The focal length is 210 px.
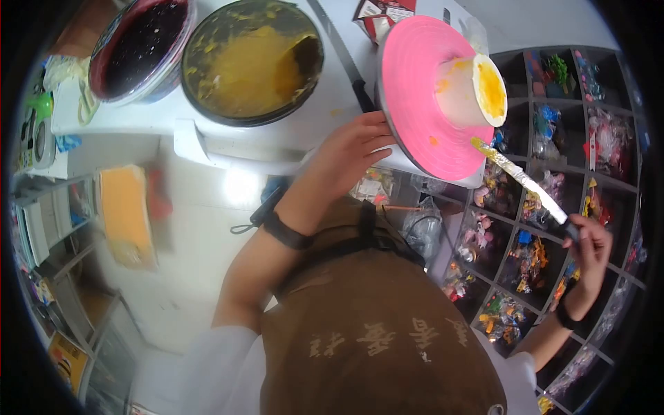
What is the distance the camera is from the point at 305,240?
0.275 m

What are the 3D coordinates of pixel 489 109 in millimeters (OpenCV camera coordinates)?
(220, -126, 217)

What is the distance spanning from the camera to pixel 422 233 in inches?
43.19

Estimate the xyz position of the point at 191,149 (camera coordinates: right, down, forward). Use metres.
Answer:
(-0.243, -0.086, 0.300)

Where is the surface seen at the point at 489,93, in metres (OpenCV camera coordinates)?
(0.223, -0.152, 0.212)

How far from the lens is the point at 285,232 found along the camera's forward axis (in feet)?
0.880

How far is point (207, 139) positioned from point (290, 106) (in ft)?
0.770

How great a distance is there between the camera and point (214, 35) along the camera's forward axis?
15.7 cm

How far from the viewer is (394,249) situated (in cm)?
33.8

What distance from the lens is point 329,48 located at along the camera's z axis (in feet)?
1.078

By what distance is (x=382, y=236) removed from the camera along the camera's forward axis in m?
0.362

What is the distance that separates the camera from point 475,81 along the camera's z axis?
0.647ft

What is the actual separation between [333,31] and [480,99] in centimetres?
29.4

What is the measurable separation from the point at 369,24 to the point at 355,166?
29.2 centimetres

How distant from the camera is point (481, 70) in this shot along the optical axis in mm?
199
